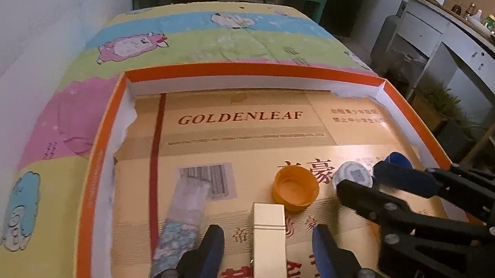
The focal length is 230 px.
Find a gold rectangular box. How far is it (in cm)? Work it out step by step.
Pixel: (270, 258)
Endpoints: (251, 256), (286, 255)
Apparent size = √((286 − 251)² + (256 − 255)²) = 35 px
True size ≈ 1.8 cm
Depth = focal length × true size ÷ apparent size = 230 × 1.8 ÷ 35 = 11.8 cm
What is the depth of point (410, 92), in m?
1.130
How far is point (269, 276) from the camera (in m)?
0.108
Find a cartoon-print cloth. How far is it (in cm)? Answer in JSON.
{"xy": [212, 34], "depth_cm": 31.5}
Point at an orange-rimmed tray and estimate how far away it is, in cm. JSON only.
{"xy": [106, 147], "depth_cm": 13.3}
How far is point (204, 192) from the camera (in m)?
0.129
